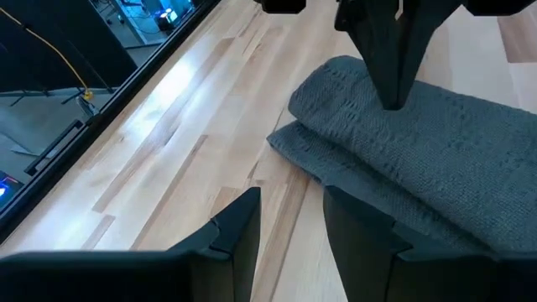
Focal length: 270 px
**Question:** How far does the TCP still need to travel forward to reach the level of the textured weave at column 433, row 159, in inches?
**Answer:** 2.8 in.

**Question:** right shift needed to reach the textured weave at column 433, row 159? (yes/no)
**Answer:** Yes.

